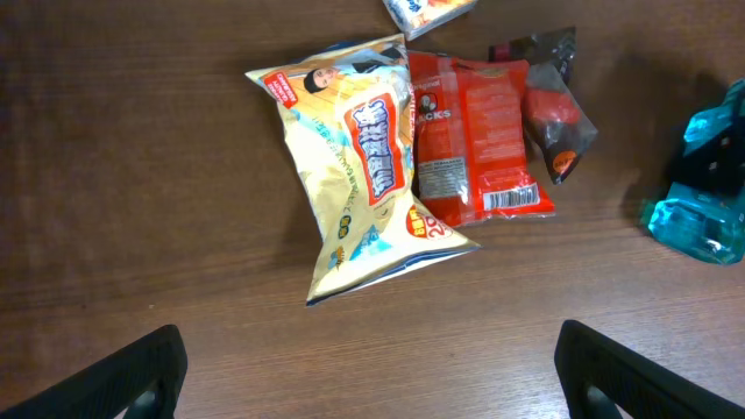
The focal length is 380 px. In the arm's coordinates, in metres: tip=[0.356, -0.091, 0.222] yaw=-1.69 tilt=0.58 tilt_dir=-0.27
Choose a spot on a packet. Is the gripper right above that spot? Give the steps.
Packet: pixel (560, 128)
Going straight down, the gripper lands at: (347, 284)
Error right in the picture ≈ 0.185 m
Error up in the picture ≈ 0.132 m
Picture right, in the arm's axes = (cos(yaw), sin(yaw)) = (cos(-1.69), sin(-1.69)) = (-0.119, -0.993)
Picture up, in the arm's axes = (-sin(yaw), cos(yaw)) = (0.993, -0.119)
Move = error right × picture right + error up × picture up = 0.185 × (-0.119, -0.993) + 0.132 × (0.993, -0.119) = (0.109, -0.199) m
Goal = tip + move = (0.356, -0.091) + (0.109, -0.199) = (0.465, -0.290) m
Length of the move = √(0.109² + (-0.199)²) = 0.227 m
Lined up (within 0.02 m)? 0.227 ≥ 0.02, so no
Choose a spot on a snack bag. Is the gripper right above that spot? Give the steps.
Snack bag: pixel (342, 93)
Going straight down, the gripper lands at: (347, 284)
Error right in the picture ≈ -0.006 m
Error up in the picture ≈ 0.142 m
Picture right, in the arm's axes = (cos(yaw), sin(yaw)) = (cos(-1.69), sin(-1.69)) = (-0.119, -0.993)
Picture up, in the arm's axes = (-sin(yaw), cos(yaw)) = (0.993, -0.119)
Move = error right × picture right + error up × picture up = -0.006 × (-0.119, -0.993) + 0.142 × (0.993, -0.119) = (0.142, -0.011) m
Goal = tip + move = (0.356, -0.091) + (0.142, -0.011) = (0.498, -0.102) m
Length of the move = √(0.142² + (-0.011)²) = 0.142 m
Lined up (within 0.02 m)? 0.142 ≥ 0.02, so no
